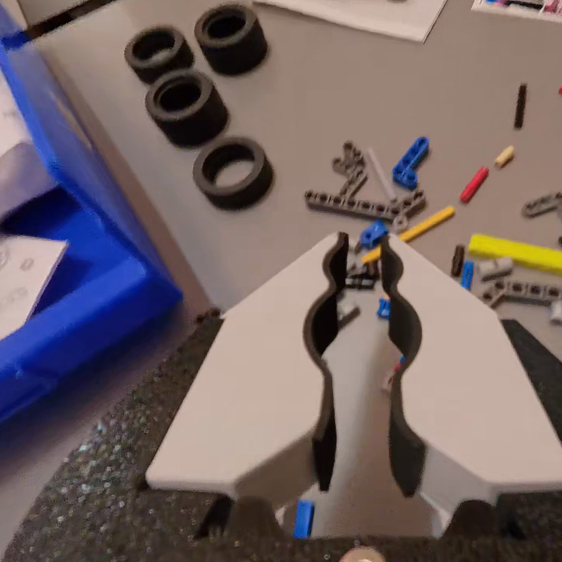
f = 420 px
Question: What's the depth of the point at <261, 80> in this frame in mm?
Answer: about 291 millimetres

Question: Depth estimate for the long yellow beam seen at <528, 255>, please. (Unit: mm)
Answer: about 182 millimetres

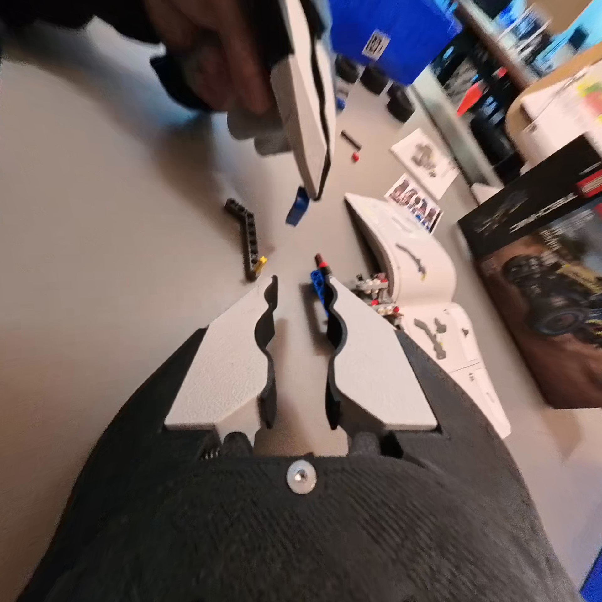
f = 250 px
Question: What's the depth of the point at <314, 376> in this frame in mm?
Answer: about 172 millimetres

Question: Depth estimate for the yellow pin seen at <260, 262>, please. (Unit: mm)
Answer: about 162 millimetres

